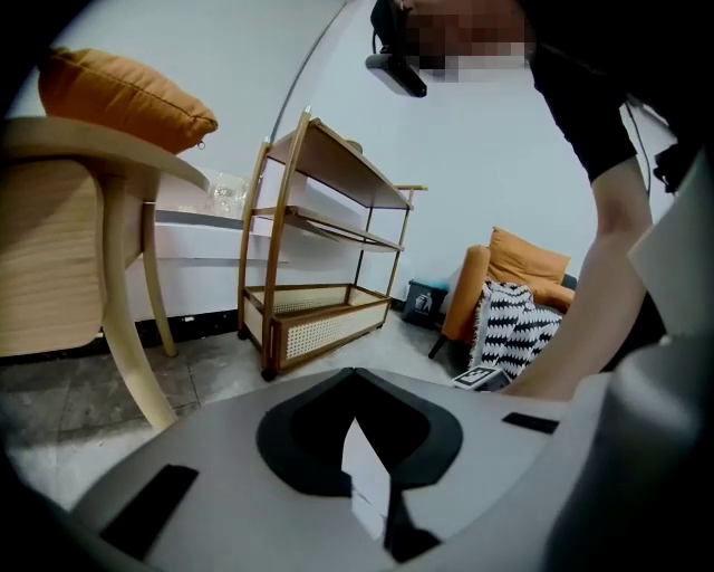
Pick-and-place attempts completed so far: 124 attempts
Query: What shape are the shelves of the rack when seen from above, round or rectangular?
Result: The rack's shelves are rectangular.
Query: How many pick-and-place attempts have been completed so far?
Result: So far, 124 attempts have been completed.
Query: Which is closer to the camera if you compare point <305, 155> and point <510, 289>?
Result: point <305, 155>
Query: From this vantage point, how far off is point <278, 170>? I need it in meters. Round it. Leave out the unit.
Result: 0.60
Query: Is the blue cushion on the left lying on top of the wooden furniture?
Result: The cushion on the left is on top of the wooden furniture, but it is orange, not blue.
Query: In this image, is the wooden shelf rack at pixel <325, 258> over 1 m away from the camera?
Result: No.
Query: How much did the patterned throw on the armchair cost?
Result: Can't tell from the photo.
